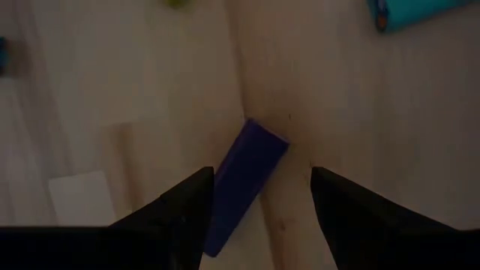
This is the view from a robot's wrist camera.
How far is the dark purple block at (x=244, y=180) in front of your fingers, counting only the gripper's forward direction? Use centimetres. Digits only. 1.9
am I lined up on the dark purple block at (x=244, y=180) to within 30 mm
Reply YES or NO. YES
